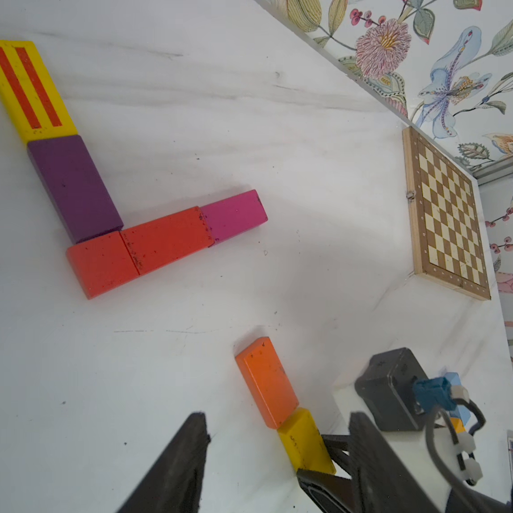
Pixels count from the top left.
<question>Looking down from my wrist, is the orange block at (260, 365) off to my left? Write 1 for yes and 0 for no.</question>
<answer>1</answer>
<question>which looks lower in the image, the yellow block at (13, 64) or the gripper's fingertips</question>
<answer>the gripper's fingertips</answer>
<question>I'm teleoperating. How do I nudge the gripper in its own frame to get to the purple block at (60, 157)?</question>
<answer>left 13.1 cm, up 5.9 cm, forward 12.5 cm</answer>
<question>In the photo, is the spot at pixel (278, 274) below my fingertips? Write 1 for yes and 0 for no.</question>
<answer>0</answer>
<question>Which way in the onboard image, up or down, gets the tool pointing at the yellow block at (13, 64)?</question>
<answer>up</answer>
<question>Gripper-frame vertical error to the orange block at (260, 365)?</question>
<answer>down 8.4 cm</answer>
